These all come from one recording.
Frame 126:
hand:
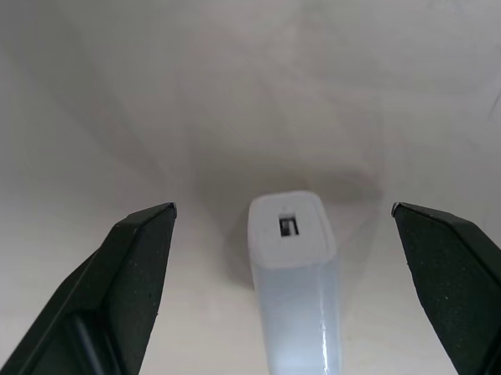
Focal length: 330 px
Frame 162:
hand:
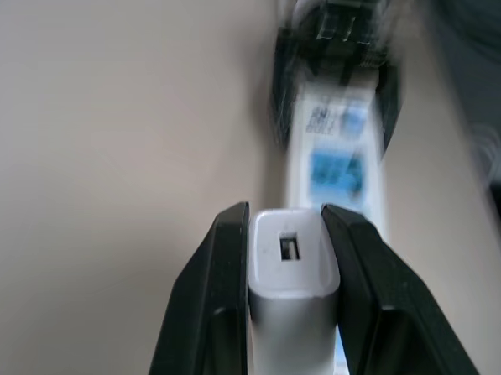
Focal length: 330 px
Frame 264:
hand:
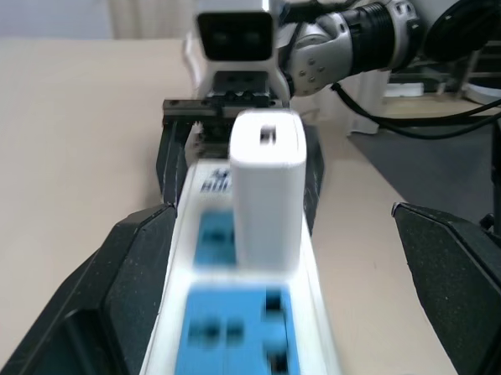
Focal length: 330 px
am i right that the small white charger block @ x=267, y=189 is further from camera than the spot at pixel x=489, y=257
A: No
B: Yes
B
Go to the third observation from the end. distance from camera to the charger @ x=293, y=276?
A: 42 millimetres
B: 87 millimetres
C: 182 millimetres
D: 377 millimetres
B
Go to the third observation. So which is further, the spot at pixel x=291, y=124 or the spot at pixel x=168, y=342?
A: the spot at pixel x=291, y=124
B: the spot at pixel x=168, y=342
A
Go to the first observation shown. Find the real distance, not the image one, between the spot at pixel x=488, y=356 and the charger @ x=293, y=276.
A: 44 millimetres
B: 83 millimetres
A
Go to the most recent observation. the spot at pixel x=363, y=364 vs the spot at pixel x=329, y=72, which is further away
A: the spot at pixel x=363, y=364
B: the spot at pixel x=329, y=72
B
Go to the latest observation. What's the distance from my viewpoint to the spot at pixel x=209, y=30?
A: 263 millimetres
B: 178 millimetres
B
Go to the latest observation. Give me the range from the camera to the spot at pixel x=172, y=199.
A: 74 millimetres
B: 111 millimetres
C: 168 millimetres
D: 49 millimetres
C
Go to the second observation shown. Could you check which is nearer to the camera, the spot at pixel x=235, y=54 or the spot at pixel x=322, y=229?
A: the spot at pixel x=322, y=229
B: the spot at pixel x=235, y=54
A
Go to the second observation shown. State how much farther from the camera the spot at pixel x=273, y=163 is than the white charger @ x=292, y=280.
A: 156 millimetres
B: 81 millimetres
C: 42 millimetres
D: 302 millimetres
A
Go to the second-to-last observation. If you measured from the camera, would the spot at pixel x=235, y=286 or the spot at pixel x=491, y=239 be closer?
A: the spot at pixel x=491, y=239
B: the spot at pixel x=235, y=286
B
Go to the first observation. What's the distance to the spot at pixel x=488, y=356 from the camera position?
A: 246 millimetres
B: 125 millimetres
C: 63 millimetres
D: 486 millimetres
C
